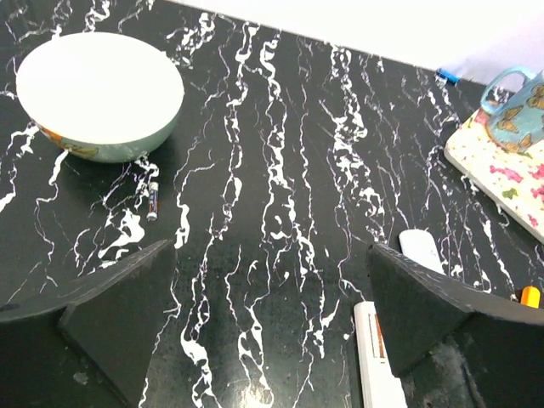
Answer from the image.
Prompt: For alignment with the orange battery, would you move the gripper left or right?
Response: right

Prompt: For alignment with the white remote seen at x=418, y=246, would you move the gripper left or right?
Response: right

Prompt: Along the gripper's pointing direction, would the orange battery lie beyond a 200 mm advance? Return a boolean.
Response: false

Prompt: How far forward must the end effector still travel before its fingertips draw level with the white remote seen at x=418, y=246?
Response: 148 mm

